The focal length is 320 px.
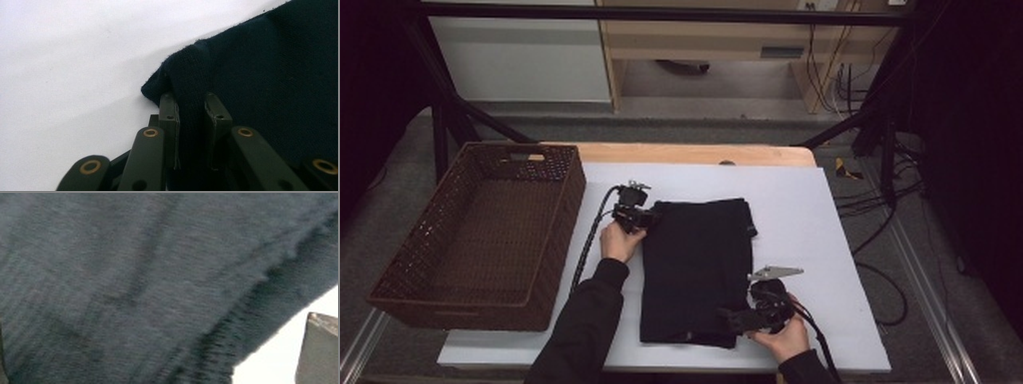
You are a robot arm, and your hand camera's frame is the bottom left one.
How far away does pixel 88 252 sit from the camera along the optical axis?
0.388 feet

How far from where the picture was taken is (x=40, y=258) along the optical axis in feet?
0.39

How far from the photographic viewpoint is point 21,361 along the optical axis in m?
0.10

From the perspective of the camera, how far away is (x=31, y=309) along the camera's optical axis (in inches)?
4.39

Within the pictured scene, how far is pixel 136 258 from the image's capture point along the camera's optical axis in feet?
0.37

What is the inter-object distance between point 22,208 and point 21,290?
0.04 metres

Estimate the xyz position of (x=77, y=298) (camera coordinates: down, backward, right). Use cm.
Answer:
(0.3, -11.2, -3.3)

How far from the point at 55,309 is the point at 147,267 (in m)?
0.04

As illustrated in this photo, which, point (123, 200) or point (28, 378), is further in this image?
point (123, 200)

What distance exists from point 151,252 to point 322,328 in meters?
0.06

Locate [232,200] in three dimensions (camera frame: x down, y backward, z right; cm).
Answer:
(-2.9, -11.1, 2.0)

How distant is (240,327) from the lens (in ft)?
0.31

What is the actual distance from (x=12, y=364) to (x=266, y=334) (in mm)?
82

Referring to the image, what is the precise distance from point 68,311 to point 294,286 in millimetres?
74

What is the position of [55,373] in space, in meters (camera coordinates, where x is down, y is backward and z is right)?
(0.028, -0.102, -0.038)

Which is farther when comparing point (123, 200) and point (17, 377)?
point (123, 200)

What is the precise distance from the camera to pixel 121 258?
114mm

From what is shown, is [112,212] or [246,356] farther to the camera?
[112,212]

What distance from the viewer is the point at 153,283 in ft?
0.35

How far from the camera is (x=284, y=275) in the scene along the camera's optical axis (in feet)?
0.34
